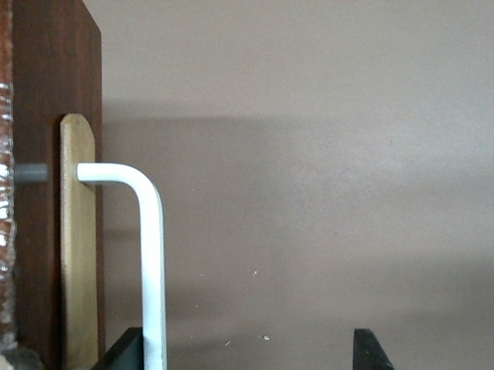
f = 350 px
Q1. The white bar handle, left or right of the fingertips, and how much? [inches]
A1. 2.7 inches to the left, roughly.

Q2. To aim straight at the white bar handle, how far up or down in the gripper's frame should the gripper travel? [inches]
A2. Target offset 3.2 inches up.

